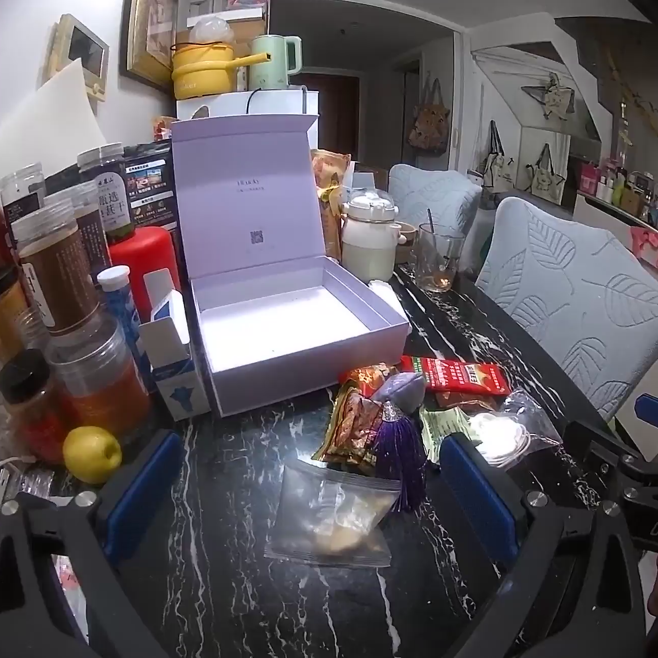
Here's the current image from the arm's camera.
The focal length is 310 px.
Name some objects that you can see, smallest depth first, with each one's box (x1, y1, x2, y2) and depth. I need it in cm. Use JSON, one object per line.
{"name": "brown plastic jar", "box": [12, 199, 99, 337], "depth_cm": 17.4}
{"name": "clear plastic zip bag", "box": [265, 459, 400, 567], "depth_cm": 19.0}
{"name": "yellow apple", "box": [63, 426, 122, 485], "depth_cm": 20.4}
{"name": "purple tassel sachet", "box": [372, 401, 426, 511], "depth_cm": 22.8}
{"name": "clear plastic zip bag", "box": [469, 388, 562, 469], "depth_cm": 24.9}
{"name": "red snack packet", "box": [339, 363, 397, 398], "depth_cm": 30.3}
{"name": "red snack packet", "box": [400, 355, 510, 395], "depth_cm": 33.8}
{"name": "lavender cardboard box", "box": [172, 115, 408, 416], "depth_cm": 44.3}
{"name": "white lidded jug", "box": [342, 189, 406, 283], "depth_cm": 47.5}
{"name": "clear glass cup", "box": [414, 223, 465, 291], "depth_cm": 48.3}
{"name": "light blue chair", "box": [388, 164, 482, 270], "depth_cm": 68.1}

